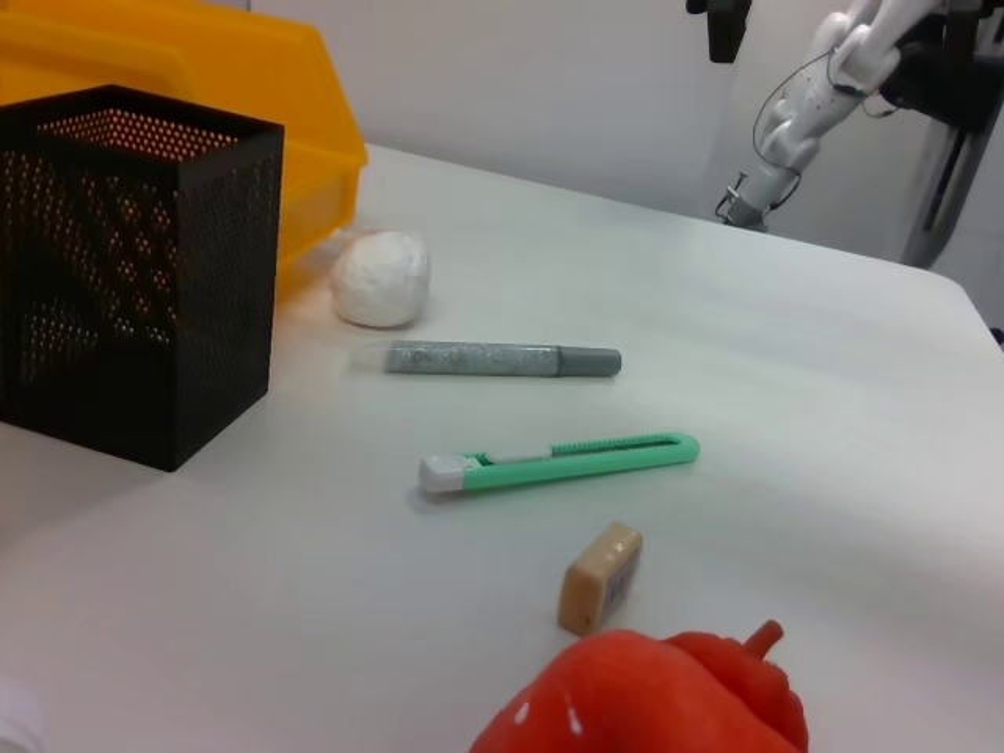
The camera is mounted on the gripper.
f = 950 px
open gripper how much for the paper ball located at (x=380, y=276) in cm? 4.8 centimetres
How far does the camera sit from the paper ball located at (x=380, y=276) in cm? 45.0 centimetres
